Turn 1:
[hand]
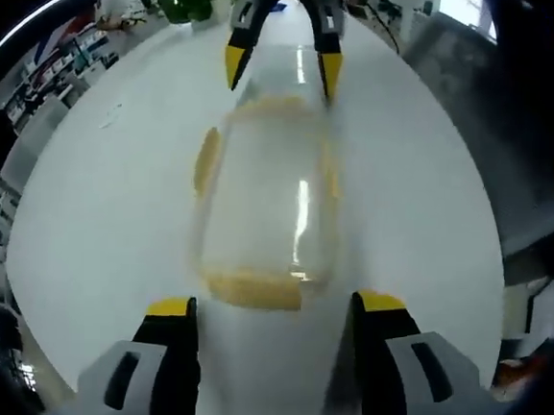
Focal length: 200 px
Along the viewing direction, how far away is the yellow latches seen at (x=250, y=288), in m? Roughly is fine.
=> The depth is 0.13 m.
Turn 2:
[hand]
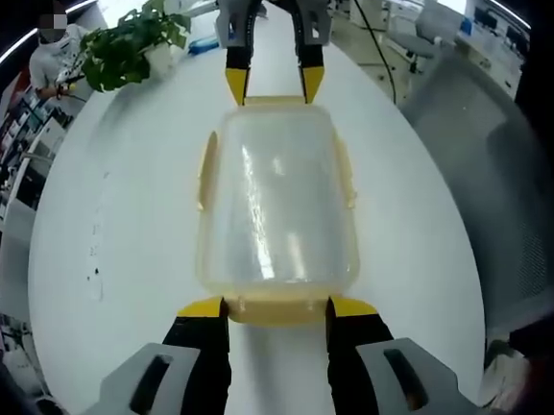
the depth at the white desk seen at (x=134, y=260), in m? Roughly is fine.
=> 0.24 m.
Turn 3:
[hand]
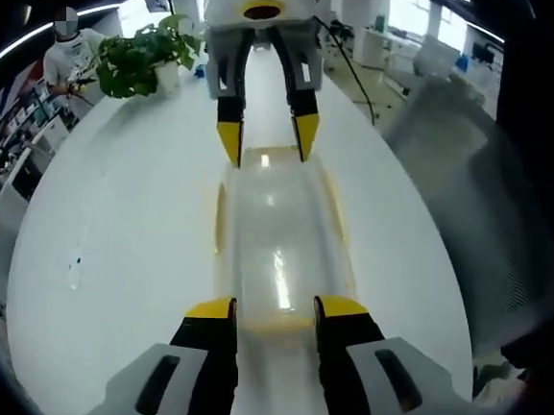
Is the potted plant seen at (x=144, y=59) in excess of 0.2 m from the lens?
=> Yes
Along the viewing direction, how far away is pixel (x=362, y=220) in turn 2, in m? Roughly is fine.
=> It's 0.23 m away.
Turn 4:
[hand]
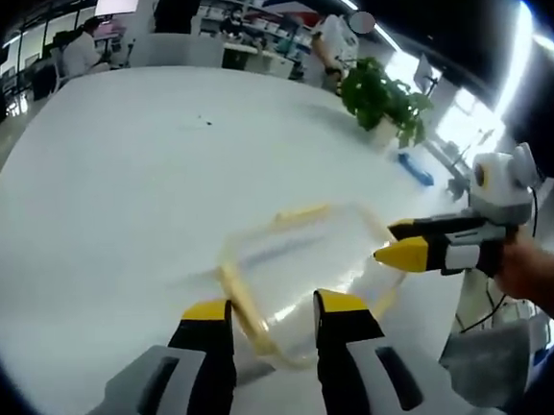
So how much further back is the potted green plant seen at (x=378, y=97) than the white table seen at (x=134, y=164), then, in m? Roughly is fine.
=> About 0.29 m further away.
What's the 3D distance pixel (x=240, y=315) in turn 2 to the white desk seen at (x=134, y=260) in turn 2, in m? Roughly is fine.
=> Somewhere around 0.23 m.
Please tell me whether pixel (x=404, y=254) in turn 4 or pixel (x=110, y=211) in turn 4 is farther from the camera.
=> Pixel (x=110, y=211) in turn 4 is further away.
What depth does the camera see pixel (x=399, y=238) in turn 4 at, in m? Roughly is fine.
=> 0.20 m.
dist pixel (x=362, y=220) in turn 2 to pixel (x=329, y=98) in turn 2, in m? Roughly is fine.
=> About 0.23 m, straight-line.
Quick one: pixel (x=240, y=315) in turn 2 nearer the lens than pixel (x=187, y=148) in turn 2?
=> Yes
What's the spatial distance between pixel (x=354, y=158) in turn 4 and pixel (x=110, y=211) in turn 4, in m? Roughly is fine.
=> About 0.52 m, straight-line.
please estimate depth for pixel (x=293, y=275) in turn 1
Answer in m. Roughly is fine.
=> Pixel (x=293, y=275) in turn 1 sits about 0.13 m away.
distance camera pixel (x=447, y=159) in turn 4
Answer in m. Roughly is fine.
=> It's 2.78 m away.
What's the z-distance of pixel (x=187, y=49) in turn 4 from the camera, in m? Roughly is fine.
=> Close to 0.64 m.
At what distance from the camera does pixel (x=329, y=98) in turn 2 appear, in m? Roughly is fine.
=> Its depth is about 0.32 m.
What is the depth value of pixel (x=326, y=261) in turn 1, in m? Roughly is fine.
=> Pixel (x=326, y=261) in turn 1 sits about 0.14 m away.
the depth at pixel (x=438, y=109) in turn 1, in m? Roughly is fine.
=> I'd say 0.21 m.
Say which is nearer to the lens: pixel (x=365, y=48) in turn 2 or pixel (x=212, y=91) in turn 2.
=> It looks like pixel (x=212, y=91) in turn 2 is nearer.
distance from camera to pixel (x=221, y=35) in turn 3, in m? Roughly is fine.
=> The camera is 0.11 m from pixel (x=221, y=35) in turn 3.
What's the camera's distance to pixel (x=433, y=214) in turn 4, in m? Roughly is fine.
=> About 0.48 m from the camera.
